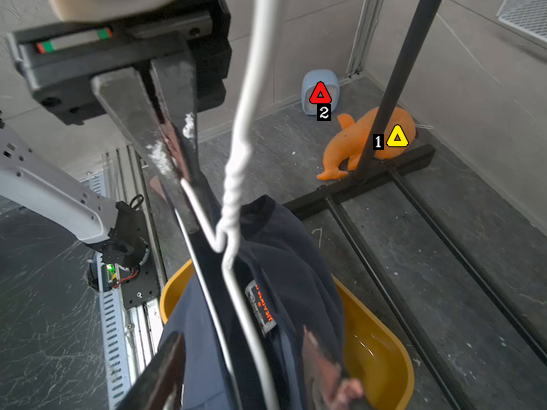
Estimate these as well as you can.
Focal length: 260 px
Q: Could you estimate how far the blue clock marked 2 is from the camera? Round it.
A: 66 centimetres.
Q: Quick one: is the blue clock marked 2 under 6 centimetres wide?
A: No.
